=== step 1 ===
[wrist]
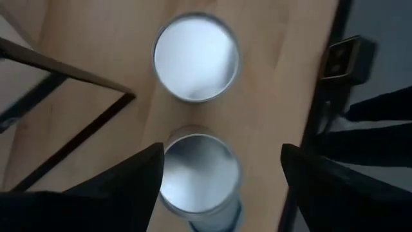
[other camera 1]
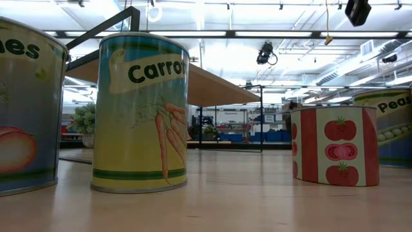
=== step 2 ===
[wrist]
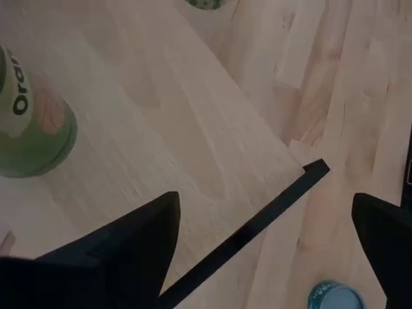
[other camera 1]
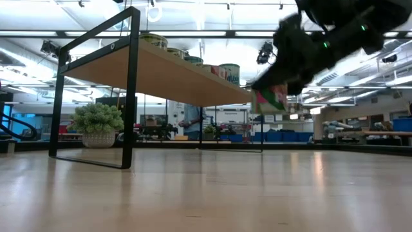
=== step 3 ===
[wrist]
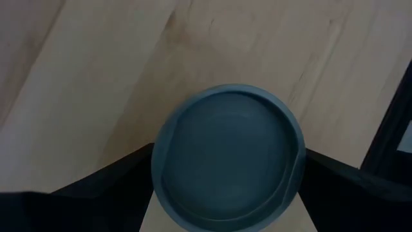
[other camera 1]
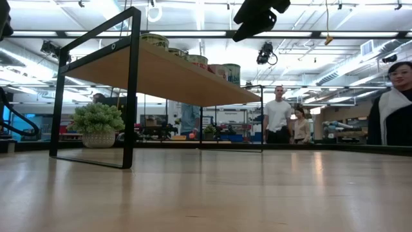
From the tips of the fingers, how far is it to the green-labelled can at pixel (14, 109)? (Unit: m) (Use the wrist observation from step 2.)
Looks like 0.129 m.
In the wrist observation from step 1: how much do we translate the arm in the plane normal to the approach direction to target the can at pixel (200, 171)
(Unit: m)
The move is 0.016 m to the left and 0.038 m down.
